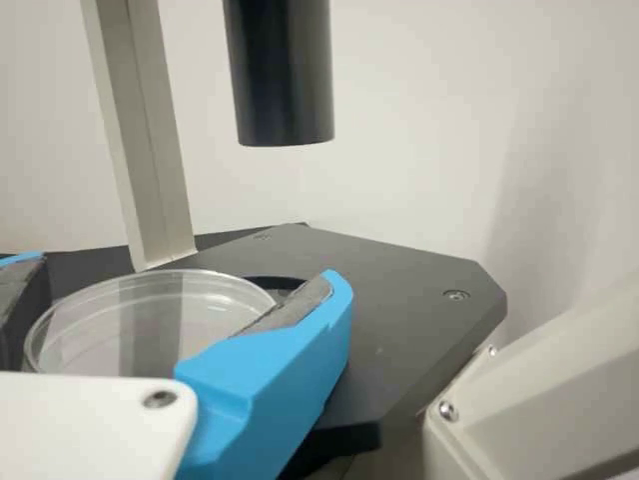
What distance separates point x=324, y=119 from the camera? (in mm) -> Approximately 208 millimeters.
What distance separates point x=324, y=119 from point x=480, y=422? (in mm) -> It comes to 143 millimeters.
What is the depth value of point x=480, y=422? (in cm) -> Approximately 15.3 centimeters.
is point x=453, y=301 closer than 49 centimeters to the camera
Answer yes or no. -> Yes
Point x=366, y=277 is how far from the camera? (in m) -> I'd say 0.256 meters.
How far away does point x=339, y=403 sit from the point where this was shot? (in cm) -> Roughly 15.1 centimeters.
